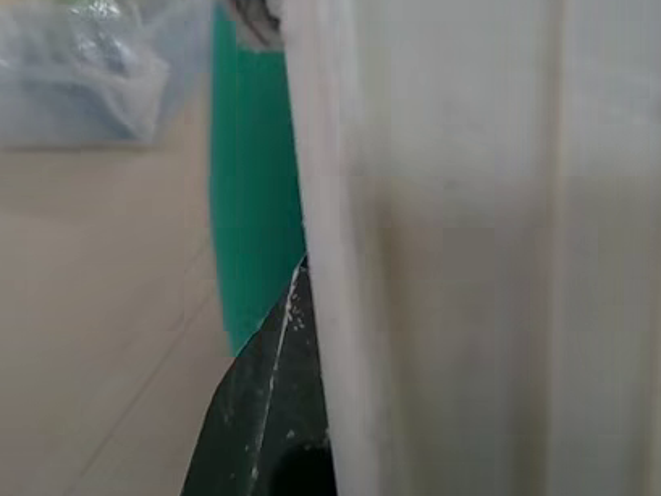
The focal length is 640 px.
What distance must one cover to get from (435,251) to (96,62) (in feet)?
1.585

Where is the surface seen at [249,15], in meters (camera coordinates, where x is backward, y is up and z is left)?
(-0.066, 0.024, 0.008)

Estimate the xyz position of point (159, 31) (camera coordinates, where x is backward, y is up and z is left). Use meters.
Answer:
(-0.522, 0.177, 0.139)

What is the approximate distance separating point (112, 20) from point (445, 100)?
1.583 feet

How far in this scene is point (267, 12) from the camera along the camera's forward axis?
0.212 ft

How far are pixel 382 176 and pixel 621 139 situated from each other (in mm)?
21

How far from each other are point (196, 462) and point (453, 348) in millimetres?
27

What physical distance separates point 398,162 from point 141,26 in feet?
1.643

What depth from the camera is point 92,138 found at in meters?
0.506

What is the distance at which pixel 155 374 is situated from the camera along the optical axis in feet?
1.109

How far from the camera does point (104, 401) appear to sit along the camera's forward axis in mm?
329

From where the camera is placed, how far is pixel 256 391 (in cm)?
6.8

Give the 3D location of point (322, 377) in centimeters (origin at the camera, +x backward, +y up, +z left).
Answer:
(-6.3, -1.2, 0.1)

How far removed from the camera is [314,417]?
0.064 m

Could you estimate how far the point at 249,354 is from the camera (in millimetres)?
71

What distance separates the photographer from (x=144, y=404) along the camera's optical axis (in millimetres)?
324

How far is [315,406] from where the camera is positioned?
6.5 cm

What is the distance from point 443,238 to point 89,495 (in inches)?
11.12
